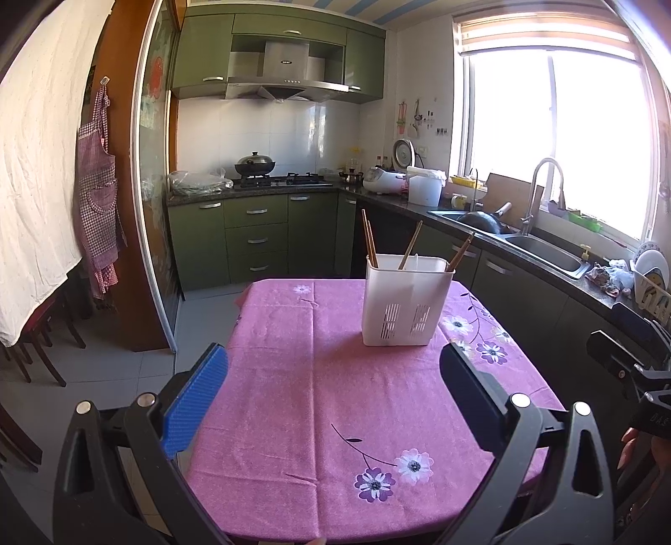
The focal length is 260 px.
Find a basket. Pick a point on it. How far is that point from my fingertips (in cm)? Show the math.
Where the fingertips would meet: pixel (332, 341), depth ~ 13.1 cm
Basket: pixel (404, 301), depth ~ 40.8 cm
Forward = object depth - fingertip depth = 40.8 - 13.1 = 27.7 cm
Right of the fingertips ~ 11.5 cm
Down from the fingertips ~ 0.9 cm
Total distance = sqrt(forward**2 + right**2 + down**2) = sqrt(27.7**2 + 11.5**2 + 0.9**2) = 30.0 cm
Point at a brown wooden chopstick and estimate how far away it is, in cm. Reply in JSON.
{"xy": [453, 263], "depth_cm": 38.3}
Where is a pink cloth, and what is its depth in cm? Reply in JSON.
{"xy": [273, 472], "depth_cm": 23.2}
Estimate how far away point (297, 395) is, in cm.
34.8
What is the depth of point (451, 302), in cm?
60.6
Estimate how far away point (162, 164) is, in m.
1.378
